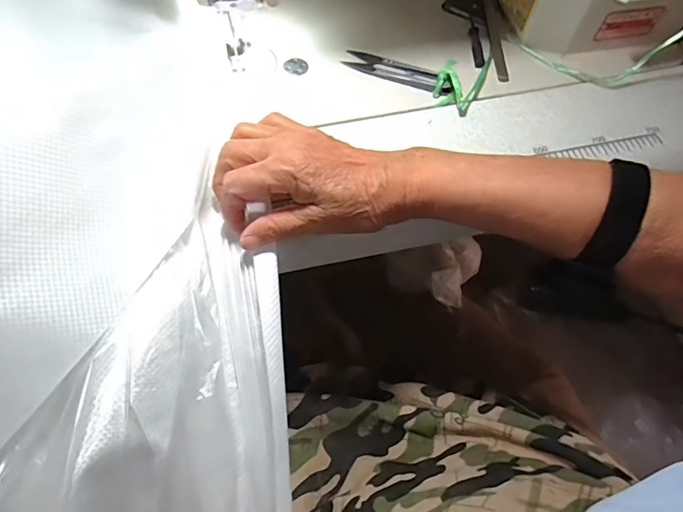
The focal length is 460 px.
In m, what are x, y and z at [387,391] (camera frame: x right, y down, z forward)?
(0.046, 0.136, 0.460)

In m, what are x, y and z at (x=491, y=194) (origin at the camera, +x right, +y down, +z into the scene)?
(0.094, -0.039, 0.289)

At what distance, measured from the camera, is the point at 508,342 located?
0.505 m

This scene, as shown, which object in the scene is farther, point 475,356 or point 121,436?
point 475,356

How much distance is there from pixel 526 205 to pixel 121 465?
26.5cm

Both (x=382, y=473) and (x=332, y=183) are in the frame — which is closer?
(x=332, y=183)

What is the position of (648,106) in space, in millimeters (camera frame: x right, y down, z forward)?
(255, -124, 383)

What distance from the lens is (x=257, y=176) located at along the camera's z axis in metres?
0.292

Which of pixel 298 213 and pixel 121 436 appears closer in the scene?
pixel 121 436

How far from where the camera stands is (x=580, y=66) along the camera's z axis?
0.401 meters

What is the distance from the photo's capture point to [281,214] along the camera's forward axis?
0.306m

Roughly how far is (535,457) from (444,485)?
84mm

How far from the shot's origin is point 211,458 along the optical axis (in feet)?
0.871

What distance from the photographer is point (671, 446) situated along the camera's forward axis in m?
0.683

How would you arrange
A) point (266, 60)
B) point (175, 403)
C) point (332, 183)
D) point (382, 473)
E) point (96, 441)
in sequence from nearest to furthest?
1. point (96, 441)
2. point (175, 403)
3. point (332, 183)
4. point (382, 473)
5. point (266, 60)

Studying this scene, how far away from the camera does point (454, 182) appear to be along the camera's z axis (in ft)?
0.965

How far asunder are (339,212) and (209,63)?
0.165 metres

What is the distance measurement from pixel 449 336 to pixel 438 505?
240 millimetres

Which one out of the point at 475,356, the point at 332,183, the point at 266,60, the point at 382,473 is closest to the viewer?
the point at 332,183

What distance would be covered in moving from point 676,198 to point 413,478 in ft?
0.869

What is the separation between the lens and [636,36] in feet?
1.310

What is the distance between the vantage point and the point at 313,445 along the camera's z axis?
17.90 inches

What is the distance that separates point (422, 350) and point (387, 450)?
0.537ft
